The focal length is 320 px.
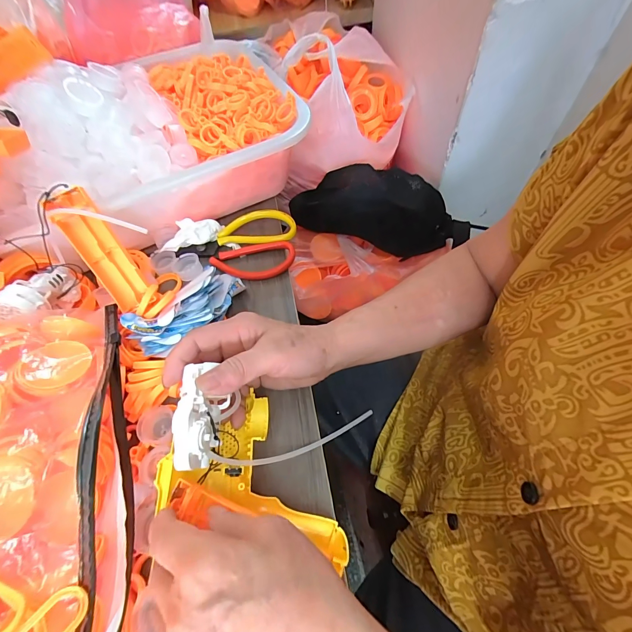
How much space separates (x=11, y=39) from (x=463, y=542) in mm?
623

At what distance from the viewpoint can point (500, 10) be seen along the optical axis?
35.8 cm

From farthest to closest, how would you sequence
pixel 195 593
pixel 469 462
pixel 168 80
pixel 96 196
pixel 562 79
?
pixel 562 79
pixel 168 80
pixel 96 196
pixel 469 462
pixel 195 593

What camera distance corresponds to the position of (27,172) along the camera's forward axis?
11.78 inches

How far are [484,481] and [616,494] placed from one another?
10.1cm

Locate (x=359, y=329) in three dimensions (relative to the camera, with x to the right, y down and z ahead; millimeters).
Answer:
(36, 11, 267)

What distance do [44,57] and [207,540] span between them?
0.48 meters

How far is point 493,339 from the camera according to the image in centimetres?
25.9

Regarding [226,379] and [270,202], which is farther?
[270,202]

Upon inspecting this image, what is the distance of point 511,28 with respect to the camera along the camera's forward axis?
0.38 m

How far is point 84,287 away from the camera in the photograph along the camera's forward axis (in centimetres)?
32.1

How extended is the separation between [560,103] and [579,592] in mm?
578

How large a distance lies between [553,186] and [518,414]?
153mm

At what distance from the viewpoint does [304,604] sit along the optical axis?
0.14 m

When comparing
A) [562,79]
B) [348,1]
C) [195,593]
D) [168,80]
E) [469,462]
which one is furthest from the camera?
[348,1]

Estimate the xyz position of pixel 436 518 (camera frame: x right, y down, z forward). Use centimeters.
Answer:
(10.6, 17.7, 28.3)

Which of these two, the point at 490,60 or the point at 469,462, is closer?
the point at 469,462

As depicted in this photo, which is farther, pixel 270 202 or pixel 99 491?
pixel 270 202

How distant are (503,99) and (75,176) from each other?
53.1 centimetres

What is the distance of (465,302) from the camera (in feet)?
0.97

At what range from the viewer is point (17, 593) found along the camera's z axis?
0.16 meters

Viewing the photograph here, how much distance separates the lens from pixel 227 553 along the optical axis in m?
0.15

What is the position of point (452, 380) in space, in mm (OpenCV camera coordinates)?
(138, 66, 329)
